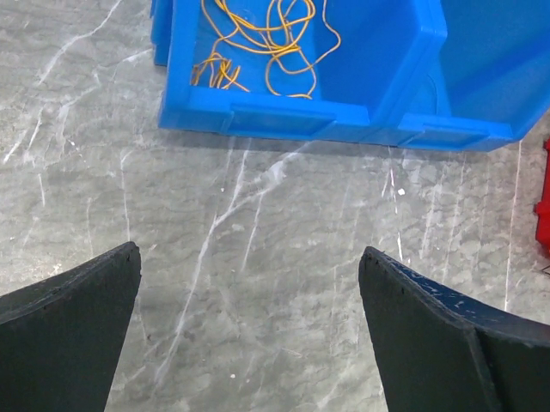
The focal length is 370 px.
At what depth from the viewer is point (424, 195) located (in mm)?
344

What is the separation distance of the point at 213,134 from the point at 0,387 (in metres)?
0.223

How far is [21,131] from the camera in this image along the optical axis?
22.2 centimetres

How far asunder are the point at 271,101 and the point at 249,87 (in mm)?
65

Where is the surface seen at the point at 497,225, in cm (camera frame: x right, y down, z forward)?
(22.2, 1.9, 37.4)

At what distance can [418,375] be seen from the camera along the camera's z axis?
3.60 inches

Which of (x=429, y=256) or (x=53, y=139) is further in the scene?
(x=429, y=256)

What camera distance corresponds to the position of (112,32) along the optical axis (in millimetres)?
260

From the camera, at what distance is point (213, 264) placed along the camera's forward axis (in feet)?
0.826

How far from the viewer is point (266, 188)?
281 millimetres

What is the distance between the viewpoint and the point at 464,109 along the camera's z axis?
1.203 feet

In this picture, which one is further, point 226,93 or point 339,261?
point 339,261

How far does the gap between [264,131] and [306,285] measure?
0.116 metres

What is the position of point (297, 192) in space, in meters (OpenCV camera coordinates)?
(0.018, -0.010, 0.291)

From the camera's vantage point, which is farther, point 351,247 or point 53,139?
point 351,247

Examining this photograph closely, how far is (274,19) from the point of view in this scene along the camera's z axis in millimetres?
315

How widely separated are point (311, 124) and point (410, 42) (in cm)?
7.8

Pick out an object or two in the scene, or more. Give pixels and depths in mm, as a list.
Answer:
- blue bin [314, 120]: 252 mm
